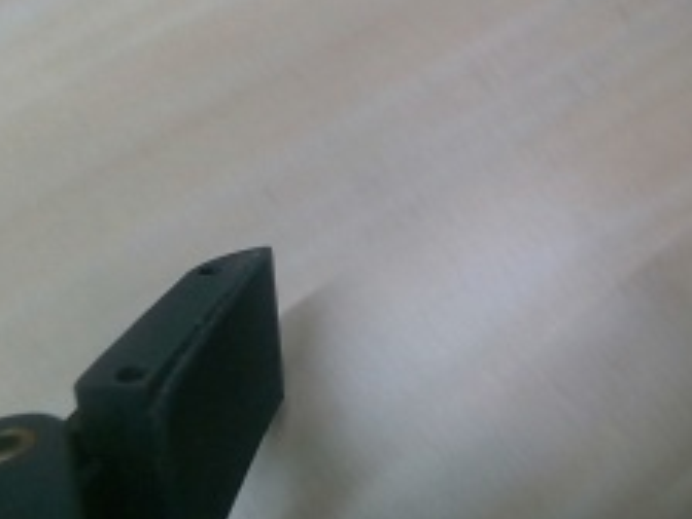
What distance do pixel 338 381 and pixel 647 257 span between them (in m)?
0.055

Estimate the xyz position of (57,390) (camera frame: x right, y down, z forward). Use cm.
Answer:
(-4.6, 2.1, 11.6)

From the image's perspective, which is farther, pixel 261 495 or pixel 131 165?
pixel 131 165

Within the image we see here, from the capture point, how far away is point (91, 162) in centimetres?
13.0

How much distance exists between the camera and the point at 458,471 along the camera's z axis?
101 millimetres

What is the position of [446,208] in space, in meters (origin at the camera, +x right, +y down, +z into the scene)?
(0.018, -0.009, 0.116)

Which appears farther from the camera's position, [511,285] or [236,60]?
[236,60]

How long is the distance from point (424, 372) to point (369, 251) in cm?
2.3

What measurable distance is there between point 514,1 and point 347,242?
5.9 centimetres

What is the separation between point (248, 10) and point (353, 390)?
0.079 m

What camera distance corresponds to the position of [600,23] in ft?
0.405

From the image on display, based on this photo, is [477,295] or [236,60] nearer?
[477,295]

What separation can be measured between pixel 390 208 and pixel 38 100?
0.072 meters

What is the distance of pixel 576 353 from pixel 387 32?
2.80 inches

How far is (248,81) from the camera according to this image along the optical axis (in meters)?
0.131

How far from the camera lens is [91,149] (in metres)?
0.131

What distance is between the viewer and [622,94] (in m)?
0.118

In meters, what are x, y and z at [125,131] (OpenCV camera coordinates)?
(-0.040, -0.024, 0.131)

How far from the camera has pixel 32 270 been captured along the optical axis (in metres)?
0.124

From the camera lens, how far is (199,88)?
13.2 cm

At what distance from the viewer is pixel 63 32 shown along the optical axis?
0.466 ft
